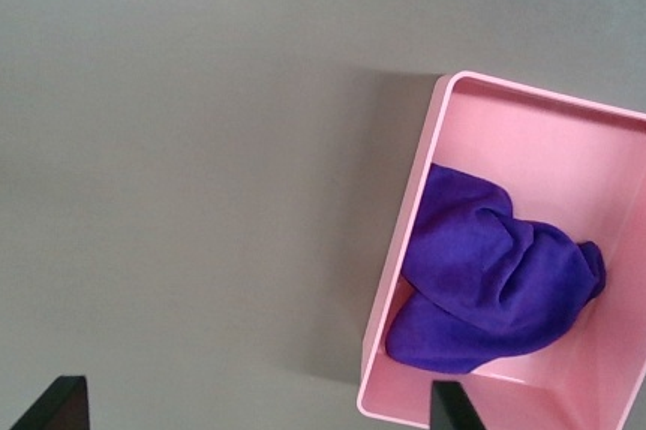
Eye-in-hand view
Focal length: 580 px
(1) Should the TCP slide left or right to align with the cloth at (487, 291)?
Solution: Going by the photo, right.
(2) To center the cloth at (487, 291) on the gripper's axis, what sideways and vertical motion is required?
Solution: The gripper should go 7.6 inches to the right and 3.7 inches down.
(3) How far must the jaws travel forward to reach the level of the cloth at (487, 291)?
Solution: About 15.4 inches.
